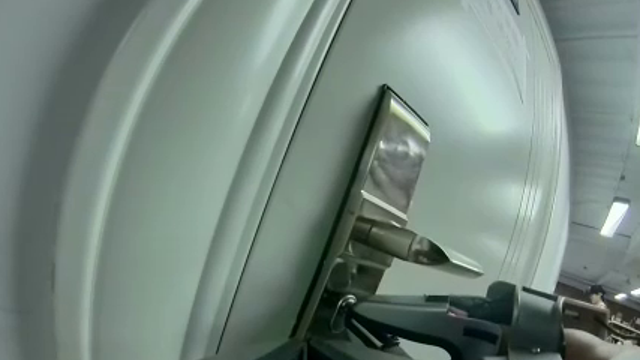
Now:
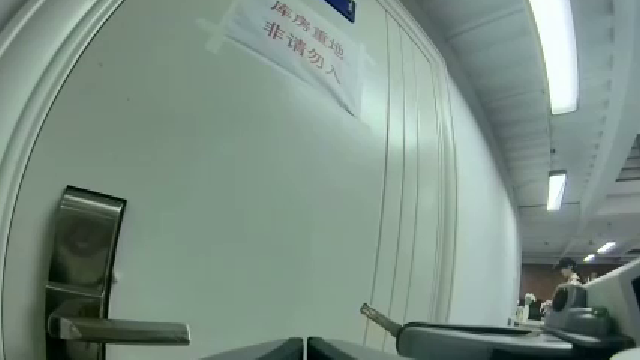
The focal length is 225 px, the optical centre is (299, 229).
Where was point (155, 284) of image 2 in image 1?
[427, 213]
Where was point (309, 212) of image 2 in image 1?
[499, 179]
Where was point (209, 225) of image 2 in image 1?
[462, 170]
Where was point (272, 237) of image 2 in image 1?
[483, 193]
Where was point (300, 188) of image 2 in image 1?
[499, 156]
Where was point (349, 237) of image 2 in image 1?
[508, 209]
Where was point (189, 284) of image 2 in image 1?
[443, 219]
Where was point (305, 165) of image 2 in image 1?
[503, 138]
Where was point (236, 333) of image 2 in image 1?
[449, 273]
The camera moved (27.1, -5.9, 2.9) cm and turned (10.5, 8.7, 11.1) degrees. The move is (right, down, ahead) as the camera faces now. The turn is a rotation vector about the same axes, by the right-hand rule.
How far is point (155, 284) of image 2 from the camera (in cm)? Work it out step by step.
Same point in image 1: (427, 213)
Lens distortion: too large to triangulate
Depth ≈ 22.9 cm
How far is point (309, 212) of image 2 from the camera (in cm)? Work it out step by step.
Same point in image 1: (499, 179)
Lens distortion: too large to triangulate
Depth ≈ 35.7 cm
